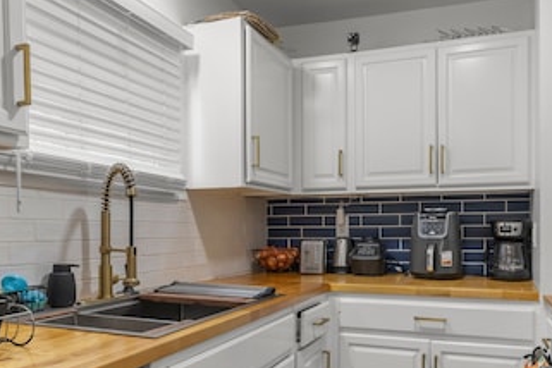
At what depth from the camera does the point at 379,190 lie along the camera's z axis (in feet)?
8.88

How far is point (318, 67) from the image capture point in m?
2.89

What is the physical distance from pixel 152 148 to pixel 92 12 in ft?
1.83

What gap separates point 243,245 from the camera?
2.99 metres

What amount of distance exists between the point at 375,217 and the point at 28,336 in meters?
2.10

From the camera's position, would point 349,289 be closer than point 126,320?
No

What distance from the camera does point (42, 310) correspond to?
1.56 m

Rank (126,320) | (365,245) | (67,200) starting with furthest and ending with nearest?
(365,245) → (67,200) → (126,320)

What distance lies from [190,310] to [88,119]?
30.7 inches

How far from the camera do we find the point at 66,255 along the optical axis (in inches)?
71.1

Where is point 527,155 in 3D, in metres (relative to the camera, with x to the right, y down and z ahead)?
(1.22, -0.13, 2.41)

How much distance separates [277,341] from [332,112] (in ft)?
4.70

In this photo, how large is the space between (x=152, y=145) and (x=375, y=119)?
1172 millimetres

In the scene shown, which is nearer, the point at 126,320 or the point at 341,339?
the point at 126,320

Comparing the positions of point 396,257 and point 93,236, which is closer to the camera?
point 93,236

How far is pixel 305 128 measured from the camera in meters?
2.90

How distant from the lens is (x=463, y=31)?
286 centimetres

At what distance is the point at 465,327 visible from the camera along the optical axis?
212cm

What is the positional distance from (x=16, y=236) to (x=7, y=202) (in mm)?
108

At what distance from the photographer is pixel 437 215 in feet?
8.55

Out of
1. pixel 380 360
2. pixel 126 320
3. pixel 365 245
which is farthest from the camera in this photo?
pixel 365 245

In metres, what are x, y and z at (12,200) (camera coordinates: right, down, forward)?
(-0.80, 0.06, 1.63)

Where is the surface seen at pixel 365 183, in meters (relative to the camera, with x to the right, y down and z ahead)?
(0.49, 0.00, 2.73)
